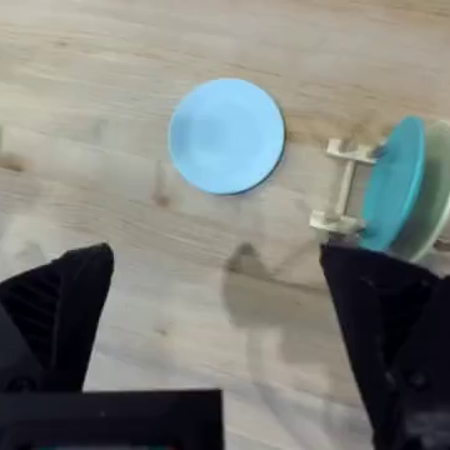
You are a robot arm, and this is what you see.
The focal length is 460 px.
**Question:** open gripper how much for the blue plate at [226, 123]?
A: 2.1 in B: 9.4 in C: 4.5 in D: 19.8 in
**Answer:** C

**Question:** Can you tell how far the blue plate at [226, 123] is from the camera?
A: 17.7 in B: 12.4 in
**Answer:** A

